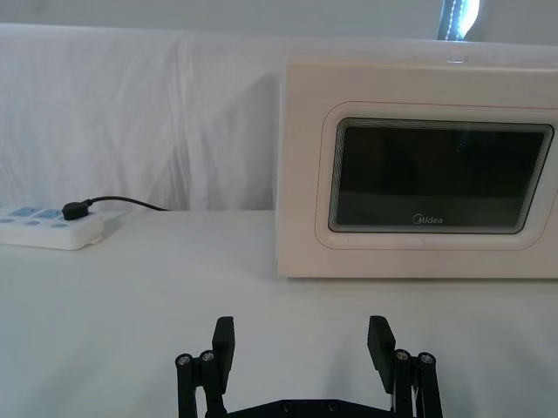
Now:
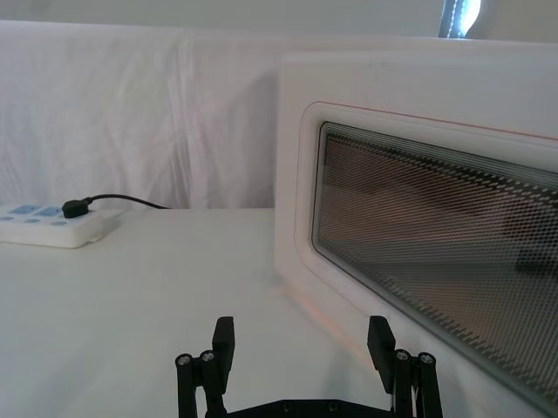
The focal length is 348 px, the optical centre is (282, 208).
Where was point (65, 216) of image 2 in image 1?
[65, 218]
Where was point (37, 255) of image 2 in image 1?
[37, 257]
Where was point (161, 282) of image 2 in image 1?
[162, 284]
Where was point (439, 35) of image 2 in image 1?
[438, 37]
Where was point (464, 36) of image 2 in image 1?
[463, 38]
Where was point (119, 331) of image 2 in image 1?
[121, 332]
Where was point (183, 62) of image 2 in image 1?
[183, 64]
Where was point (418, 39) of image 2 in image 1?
[417, 41]
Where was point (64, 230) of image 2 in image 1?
[64, 232]
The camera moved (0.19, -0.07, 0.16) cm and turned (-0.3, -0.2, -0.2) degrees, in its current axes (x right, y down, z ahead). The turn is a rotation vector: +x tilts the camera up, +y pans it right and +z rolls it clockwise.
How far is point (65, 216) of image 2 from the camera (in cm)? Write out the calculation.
In image 1: (65, 218)
Lens distortion: small
Without the rotation = (65, 218) rotated by (0.3, 0.2, 0.2) degrees = (67, 215)
Disparity in x = 67 − 65 = 2 px, too small to triangulate
Estimated depth ≈ 49.3 cm
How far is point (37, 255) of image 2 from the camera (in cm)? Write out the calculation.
In image 1: (37, 257)
Lens distortion: small
Without the rotation = (37, 257) rotated by (0.3, 0.2, 0.2) degrees = (39, 254)
Disparity in x = 39 − 37 = 2 px, too small to triangulate
Estimated depth ≈ 45.5 cm
